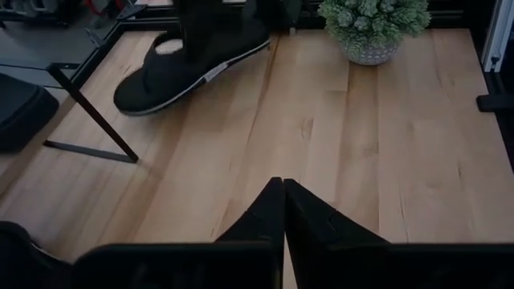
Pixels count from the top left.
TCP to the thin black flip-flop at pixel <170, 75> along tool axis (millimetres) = 360
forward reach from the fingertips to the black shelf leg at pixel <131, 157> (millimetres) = 268
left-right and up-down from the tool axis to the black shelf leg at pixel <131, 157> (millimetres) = 205 to the left and 95 down
